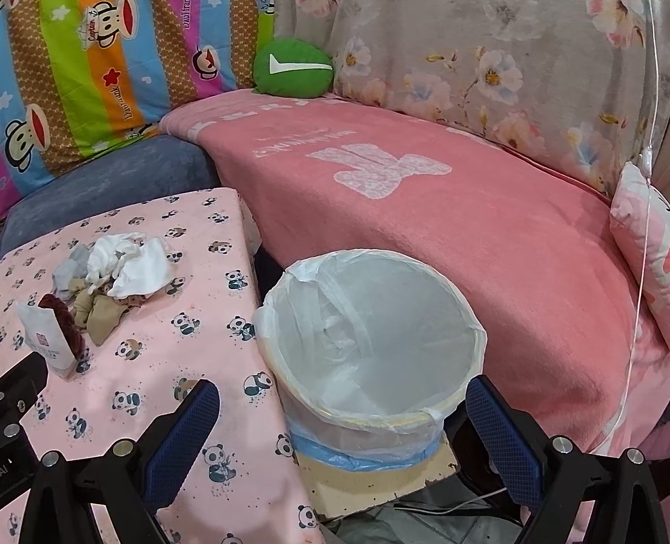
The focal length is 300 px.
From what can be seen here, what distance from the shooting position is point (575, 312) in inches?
12.59

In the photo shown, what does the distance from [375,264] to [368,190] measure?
0.143 meters

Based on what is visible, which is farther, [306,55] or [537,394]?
[306,55]

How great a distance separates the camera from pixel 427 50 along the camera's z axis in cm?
78.9

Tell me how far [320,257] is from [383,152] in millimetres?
372

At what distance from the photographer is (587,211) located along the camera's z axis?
1.796 feet

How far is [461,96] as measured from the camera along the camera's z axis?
0.817 metres

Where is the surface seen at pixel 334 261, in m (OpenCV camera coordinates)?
(-0.001, -0.014, 0.399)

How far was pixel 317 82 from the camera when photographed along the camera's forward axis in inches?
44.34

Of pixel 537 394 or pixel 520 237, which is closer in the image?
pixel 537 394

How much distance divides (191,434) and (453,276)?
0.356 metres

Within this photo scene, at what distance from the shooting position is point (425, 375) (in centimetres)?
42.4

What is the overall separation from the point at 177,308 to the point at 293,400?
0.187 metres

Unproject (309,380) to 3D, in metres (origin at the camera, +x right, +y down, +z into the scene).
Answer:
(-0.043, 0.177, 0.479)

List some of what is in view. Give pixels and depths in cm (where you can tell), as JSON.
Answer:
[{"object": "thin clear bag", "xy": [303, 288]}, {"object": "trash bin", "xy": [372, 333], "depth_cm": 49.2}]

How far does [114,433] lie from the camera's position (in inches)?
8.17

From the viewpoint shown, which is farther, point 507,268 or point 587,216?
point 587,216

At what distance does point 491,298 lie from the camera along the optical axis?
34.5cm
